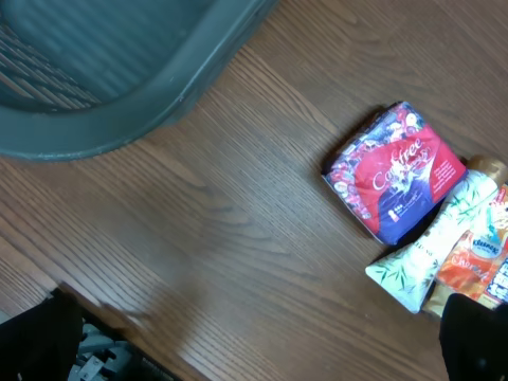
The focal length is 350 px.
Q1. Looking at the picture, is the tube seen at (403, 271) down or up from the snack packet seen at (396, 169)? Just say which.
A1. Down.

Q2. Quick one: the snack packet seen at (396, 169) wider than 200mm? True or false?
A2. False.

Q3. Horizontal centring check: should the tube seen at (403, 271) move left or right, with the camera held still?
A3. Left.

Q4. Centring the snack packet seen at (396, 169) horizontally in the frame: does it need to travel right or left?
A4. Left.

